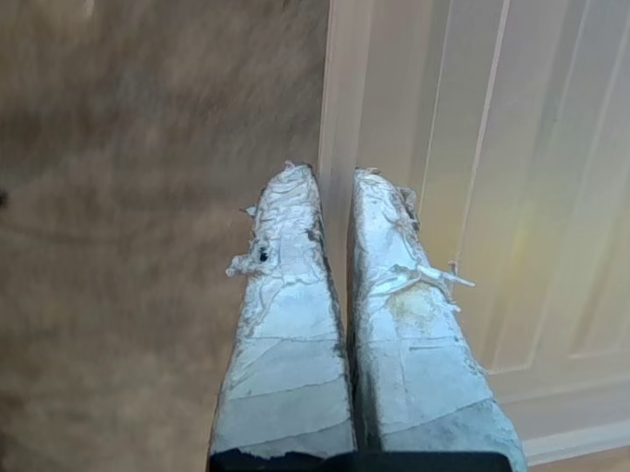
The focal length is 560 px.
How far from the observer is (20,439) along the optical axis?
485mm

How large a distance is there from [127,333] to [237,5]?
260mm

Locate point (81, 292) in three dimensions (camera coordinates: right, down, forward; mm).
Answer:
(-170, 41, 398)

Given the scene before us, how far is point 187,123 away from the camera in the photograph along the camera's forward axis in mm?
334

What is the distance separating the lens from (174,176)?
0.35m

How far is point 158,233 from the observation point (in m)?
0.38

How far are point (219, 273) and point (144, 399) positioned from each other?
15.4cm

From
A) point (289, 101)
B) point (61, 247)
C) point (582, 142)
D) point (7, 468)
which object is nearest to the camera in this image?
point (582, 142)

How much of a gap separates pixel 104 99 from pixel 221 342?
0.705 ft

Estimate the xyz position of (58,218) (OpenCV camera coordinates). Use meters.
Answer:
(-0.170, -0.011, 0.359)

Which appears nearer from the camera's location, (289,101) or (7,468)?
(289,101)

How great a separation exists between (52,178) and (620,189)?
0.31 m

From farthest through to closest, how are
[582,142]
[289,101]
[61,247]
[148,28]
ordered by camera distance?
[61,247] → [289,101] → [148,28] → [582,142]

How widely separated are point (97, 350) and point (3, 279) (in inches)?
3.66

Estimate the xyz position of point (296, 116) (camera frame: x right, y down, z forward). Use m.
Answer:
(-0.012, -0.074, 0.341)

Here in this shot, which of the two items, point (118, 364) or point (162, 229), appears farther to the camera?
point (118, 364)

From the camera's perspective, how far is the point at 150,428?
19.60 inches

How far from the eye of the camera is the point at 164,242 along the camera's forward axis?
382 mm

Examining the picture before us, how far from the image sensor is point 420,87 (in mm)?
201

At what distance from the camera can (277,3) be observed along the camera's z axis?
0.30m

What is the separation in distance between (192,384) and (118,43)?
0.947 ft

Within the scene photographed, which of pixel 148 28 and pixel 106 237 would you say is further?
pixel 106 237

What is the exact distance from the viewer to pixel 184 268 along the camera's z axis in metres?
0.40
